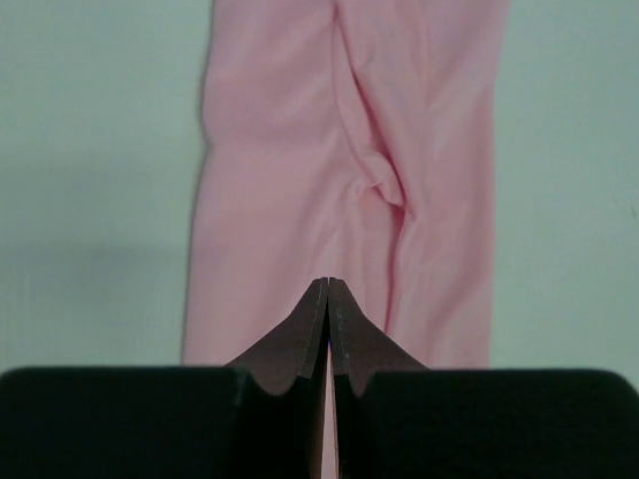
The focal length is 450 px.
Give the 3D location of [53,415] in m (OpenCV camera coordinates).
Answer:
(-0.019, 0.012, 0.032)

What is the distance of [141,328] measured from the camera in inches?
10.10

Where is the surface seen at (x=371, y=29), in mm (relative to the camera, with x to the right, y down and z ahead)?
(37, -150, 318)

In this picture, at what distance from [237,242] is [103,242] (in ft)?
0.24

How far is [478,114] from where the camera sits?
0.36 meters

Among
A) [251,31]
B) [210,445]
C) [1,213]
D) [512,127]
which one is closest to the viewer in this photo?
[210,445]

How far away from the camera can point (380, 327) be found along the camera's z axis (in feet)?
1.00

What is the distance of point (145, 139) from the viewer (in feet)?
0.88

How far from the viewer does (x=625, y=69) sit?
42.9 centimetres

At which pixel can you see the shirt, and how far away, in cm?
(354, 124), 30.6 cm

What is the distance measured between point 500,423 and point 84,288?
26.3 cm

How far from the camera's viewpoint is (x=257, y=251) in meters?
0.28

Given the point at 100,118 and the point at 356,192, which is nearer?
the point at 100,118

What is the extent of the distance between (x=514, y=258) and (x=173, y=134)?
269 mm

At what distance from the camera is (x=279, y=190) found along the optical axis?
0.935 ft

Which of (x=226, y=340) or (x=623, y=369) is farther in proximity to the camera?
(x=623, y=369)

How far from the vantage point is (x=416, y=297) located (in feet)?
1.04

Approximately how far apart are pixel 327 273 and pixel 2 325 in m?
0.18
